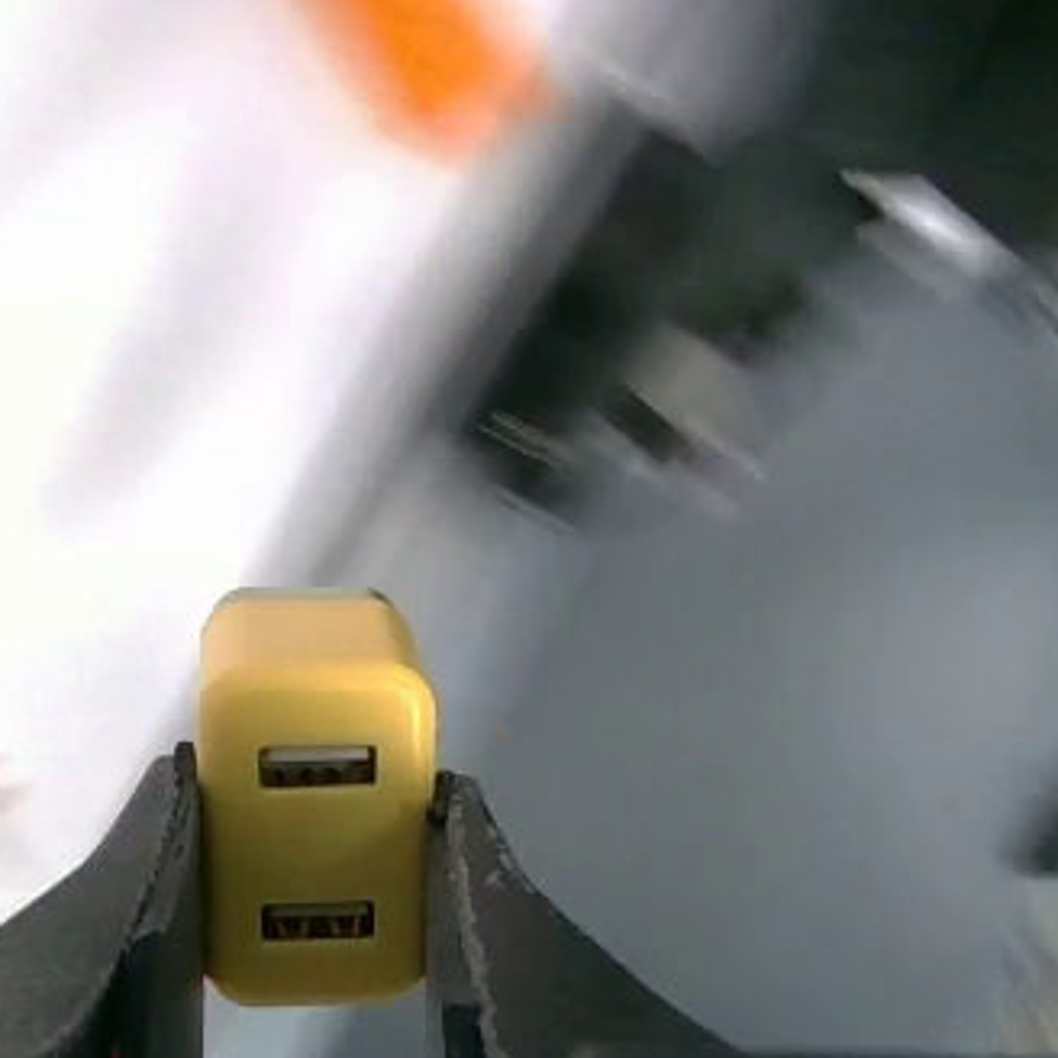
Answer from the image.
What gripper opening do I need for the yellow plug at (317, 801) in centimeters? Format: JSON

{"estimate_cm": 2.4}

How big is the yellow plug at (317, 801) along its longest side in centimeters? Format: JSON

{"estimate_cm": 4.7}

